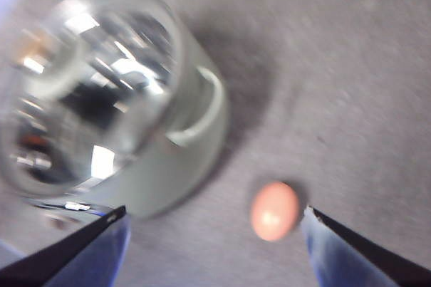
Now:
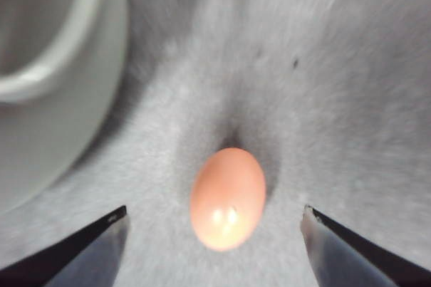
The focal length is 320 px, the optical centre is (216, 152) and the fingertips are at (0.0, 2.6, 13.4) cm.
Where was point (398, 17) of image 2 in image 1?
[383, 115]
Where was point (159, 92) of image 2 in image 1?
[241, 156]
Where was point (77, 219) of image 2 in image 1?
[187, 226]
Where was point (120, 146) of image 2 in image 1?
[216, 185]
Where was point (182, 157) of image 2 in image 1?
[251, 192]
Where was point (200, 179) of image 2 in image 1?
[257, 200]
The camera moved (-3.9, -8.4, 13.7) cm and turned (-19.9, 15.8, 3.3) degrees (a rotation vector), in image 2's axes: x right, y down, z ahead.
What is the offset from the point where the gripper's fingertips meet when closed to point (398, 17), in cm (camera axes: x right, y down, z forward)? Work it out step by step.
Match in image 1: (383, 115)
Lens distortion: small
With the camera's turn undone = (383, 115) rotated by (19.9, -15.8, -3.3) degrees = (288, -5)
Parallax in x = 288 - 398 = -110 px
Pixels from centre = 288 - 216 = 72 px
Depth = (focal length · move right - pixels from centre · move ahead) / parallax = (320 · (-3.9) - 72 · 13.7) / (-110) = (-1248 - 986.4) / (-110) = -2234.4 / (-110) = 20.3 cm
Right of the camera = (x - centre x) · depth / focal length = (398 - 216) · 20.3 / 320 = 11.5 cm
Down from the camera = (y - centre y) · depth / focal length = (17 - 152) · 20.3 / 320 = -8.6 cm
Offset = (right, down, depth) - fingertips = (11.5, -8.6, 20.3) - (0.0, 2.6, 13.4) = (11.5, -11.2, 6.9) cm
If I closed now, would that point be between the fingertips? no
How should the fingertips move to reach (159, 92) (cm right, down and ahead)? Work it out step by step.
Match in image 1: (241, 156)
Lens distortion: small
With the camera's turn undone = (241, 156) rotated by (19.9, -15.8, -3.3) degrees = (147, 40)
Parallax in y = 40 - 92 = -52 px
Pixels from centre = 40 - 152 = -112 px
Depth = (focal length · move down - pixels from centre · move ahead) / parallax = (320 · (-8.4) - (-112) · 13.7) / (-52) = (-2688 - (-1534.4)) / (-52) = -1153.6 / (-52) = 22.2 cm
Right of the camera = (x - centre x) · depth / focal length = (159 - 216) · 22.2 / 320 = -4.0 cm
Down from the camera = (y - centre y) · depth / focal length = (92 - 152) · 22.2 / 320 = -4.2 cm
Offset = (right, down, depth) - fingertips = (-4.0, -4.2, 22.2) - (0.0, 2.6, 13.4) = (-4.0, -6.8, 8.8) cm
If I closed now, would that point be between the fingertips? no
